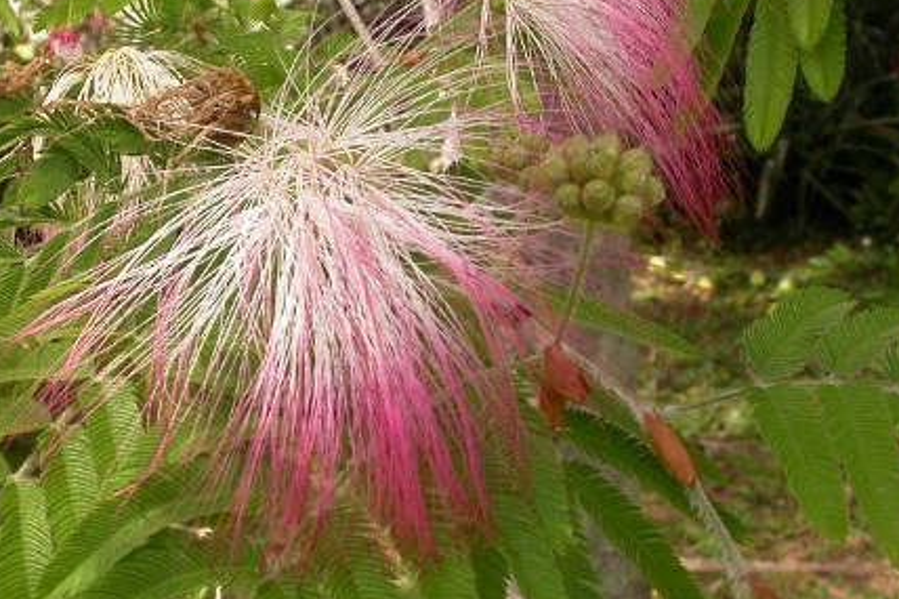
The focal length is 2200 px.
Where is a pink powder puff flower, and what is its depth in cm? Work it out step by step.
Location: (326, 318)
Endpoints: (305, 558), (339, 70)
Size in the image = √((339 − 305)² + (558 − 70)²) = 489 px
True size ≈ 7.1 cm
Distance = focal length × true size / size in the image = 2200 × 7.1 / 489 = 31.9 cm
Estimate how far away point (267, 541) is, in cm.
31.2
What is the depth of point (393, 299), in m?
0.317
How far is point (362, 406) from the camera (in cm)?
31.1
